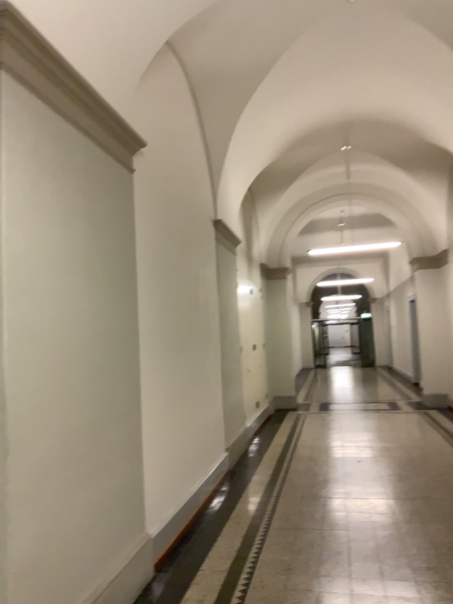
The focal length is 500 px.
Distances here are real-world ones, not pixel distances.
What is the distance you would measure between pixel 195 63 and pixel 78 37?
2.33 meters

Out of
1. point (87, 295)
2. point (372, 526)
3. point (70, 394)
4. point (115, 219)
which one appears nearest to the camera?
point (70, 394)

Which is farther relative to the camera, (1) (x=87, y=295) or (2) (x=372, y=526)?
(2) (x=372, y=526)

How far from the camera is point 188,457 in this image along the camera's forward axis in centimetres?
436

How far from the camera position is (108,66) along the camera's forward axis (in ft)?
10.5

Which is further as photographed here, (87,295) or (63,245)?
(87,295)

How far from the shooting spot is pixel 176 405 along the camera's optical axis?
4219mm

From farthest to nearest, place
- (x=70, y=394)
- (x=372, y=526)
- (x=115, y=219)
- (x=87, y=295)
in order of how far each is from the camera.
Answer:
(x=372, y=526), (x=115, y=219), (x=87, y=295), (x=70, y=394)

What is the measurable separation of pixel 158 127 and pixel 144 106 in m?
0.42

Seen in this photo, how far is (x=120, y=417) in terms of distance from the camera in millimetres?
3199

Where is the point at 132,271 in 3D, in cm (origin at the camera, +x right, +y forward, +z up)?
(-66, 356, 17)

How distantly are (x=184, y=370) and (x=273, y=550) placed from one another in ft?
5.19

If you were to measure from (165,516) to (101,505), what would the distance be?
1051 millimetres

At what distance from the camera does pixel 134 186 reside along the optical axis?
362 centimetres

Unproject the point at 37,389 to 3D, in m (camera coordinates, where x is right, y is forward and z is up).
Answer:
(-0.85, 2.28, -0.43)

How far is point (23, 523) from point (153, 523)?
1740 mm

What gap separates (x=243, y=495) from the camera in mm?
4770

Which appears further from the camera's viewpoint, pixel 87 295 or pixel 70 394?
pixel 87 295

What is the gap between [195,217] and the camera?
15.3 ft

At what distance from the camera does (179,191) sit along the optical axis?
15.4ft

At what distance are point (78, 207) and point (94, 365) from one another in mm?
879

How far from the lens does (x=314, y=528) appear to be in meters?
3.94

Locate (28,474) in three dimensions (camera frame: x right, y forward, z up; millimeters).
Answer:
(-870, 2219, -789)
